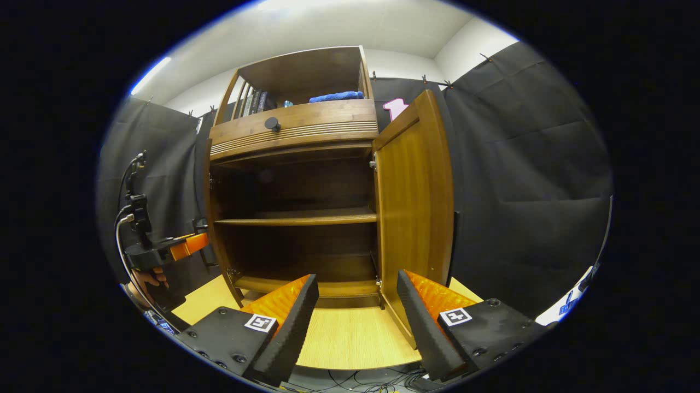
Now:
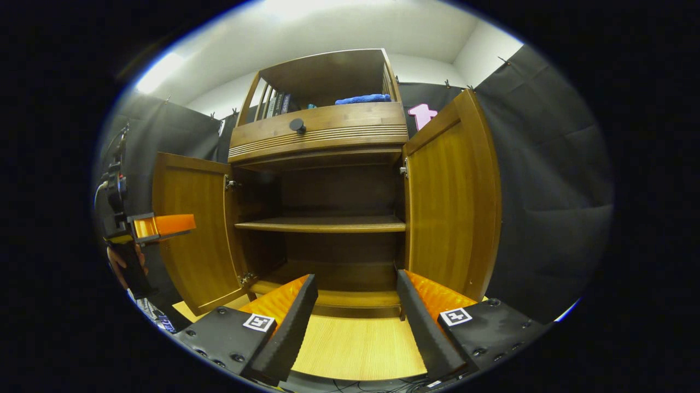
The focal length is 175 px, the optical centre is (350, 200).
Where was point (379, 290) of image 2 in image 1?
[357, 280]
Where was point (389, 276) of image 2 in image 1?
[366, 266]
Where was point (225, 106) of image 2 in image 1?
[203, 104]
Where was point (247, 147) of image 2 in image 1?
[224, 145]
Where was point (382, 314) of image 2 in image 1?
[363, 303]
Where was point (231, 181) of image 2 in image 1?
[210, 179]
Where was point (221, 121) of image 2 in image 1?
[198, 119]
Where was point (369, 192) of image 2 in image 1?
[344, 186]
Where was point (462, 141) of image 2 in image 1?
[420, 138]
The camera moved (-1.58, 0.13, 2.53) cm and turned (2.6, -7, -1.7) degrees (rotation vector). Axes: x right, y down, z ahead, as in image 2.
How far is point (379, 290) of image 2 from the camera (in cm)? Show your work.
In image 1: (357, 280)
Lens distortion: too large to triangulate
Estimated depth ≈ 53.1 cm
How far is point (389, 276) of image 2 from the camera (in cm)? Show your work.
In image 1: (366, 266)
Lens distortion: too large to triangulate
Estimated depth ≈ 64.4 cm
